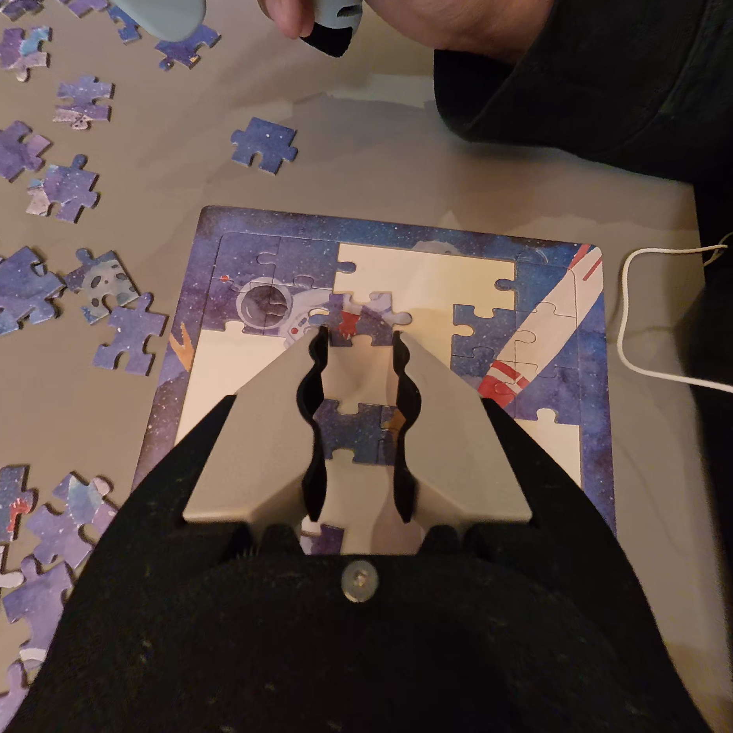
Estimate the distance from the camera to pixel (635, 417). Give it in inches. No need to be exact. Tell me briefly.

Looks like 6 in.

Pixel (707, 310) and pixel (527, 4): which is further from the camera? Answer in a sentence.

It's pixel (707, 310).

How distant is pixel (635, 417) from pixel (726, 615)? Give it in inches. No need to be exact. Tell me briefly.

Approximately 3 in.

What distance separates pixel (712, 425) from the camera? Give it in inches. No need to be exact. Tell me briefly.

Around 6 in.

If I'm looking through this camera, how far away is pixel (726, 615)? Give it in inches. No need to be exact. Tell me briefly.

5 in or so.

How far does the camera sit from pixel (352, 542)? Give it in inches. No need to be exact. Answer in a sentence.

It's about 5 in away.

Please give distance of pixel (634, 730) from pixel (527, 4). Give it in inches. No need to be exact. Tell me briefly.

Straight line: 8 in.

